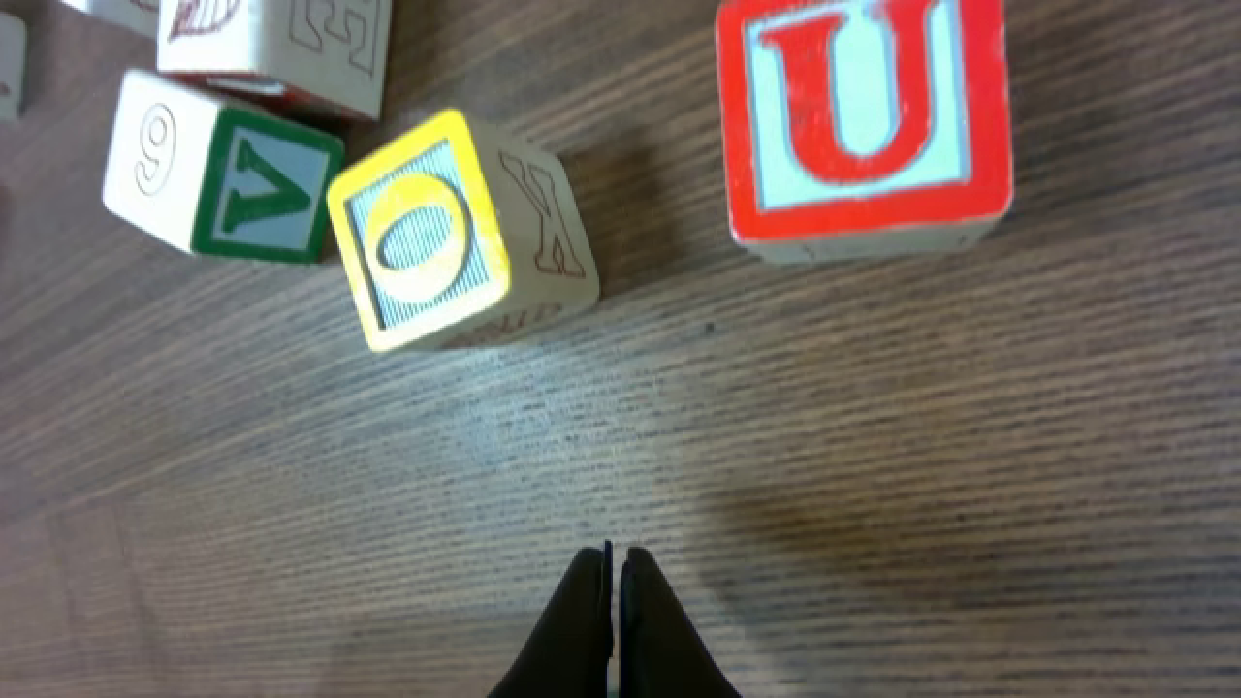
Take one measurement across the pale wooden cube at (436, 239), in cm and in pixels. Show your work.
True size ≈ 4.0 cm
Edge pixels: (347, 269), (572, 194)
Size in pixels = sqrt((572 - 347)^2 + (269 - 194)^2) = 237 px
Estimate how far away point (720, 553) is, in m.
0.110
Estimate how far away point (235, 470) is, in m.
0.161
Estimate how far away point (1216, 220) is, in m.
0.082
